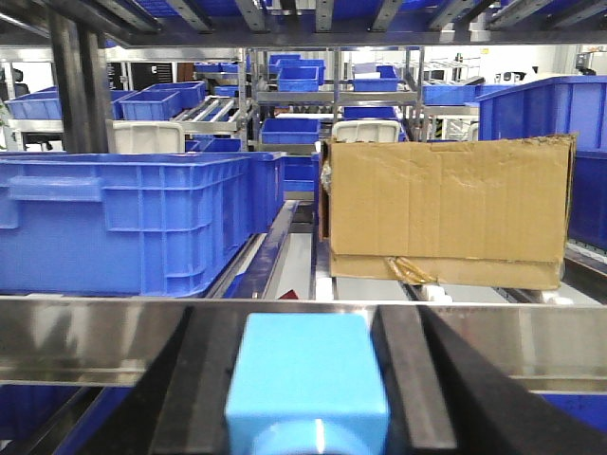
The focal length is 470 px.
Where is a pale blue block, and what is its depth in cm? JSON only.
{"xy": [309, 379], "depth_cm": 8.6}
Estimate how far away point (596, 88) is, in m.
0.89
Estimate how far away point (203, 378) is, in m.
0.09
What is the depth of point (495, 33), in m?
1.06
